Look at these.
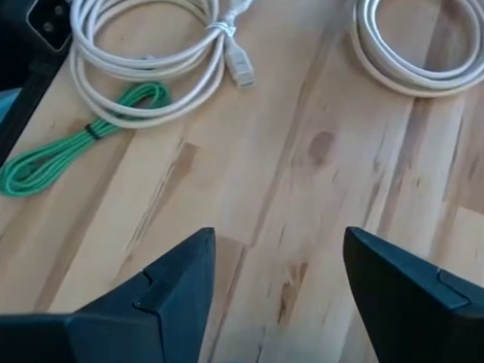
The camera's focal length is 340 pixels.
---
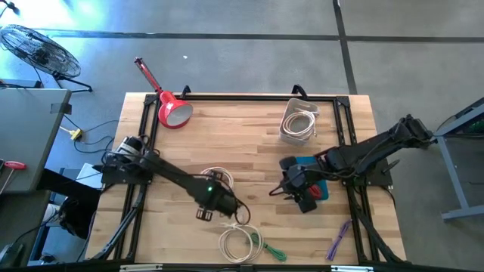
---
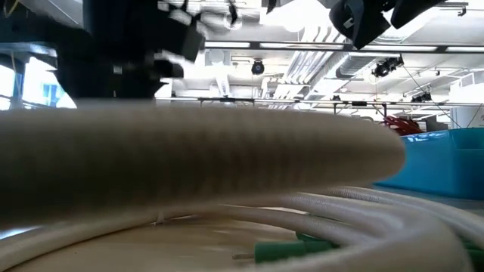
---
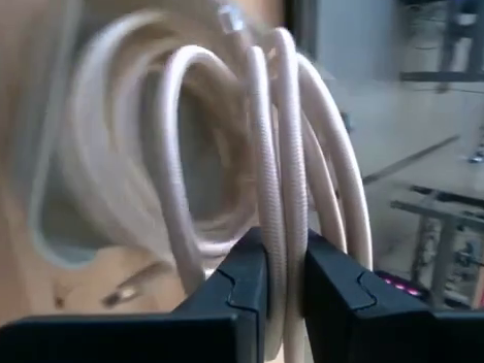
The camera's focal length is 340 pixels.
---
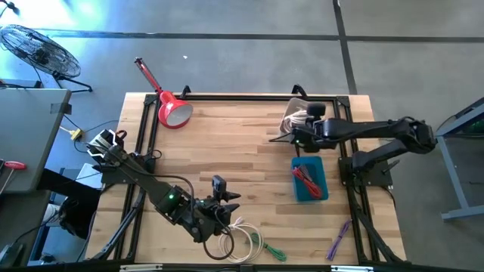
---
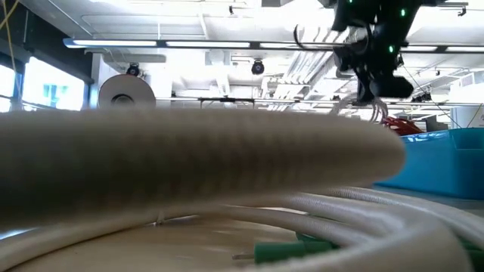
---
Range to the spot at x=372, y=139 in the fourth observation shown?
The distance from the camera to the spot at x=372, y=139 in the fourth observation shown comes out to 249.1 centimeters.
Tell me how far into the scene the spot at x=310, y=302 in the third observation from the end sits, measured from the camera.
Seen from the camera, the spot at x=310, y=302 in the third observation from the end lies at a depth of 8.3 centimeters.
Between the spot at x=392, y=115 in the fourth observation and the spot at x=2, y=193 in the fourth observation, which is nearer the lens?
In the depth comparison of the spot at x=2, y=193 in the fourth observation and the spot at x=392, y=115 in the fourth observation, the closer one is the spot at x=2, y=193 in the fourth observation.
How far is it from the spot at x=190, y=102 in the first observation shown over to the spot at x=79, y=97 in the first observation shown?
Measured point to point, the spot at x=190, y=102 in the first observation shown and the spot at x=79, y=97 in the first observation shown are 10.7 centimeters apart.
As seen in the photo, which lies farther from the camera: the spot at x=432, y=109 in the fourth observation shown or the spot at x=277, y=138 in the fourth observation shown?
Of the spot at x=432, y=109 in the fourth observation shown and the spot at x=277, y=138 in the fourth observation shown, the more distant from the viewpoint is the spot at x=432, y=109 in the fourth observation shown.
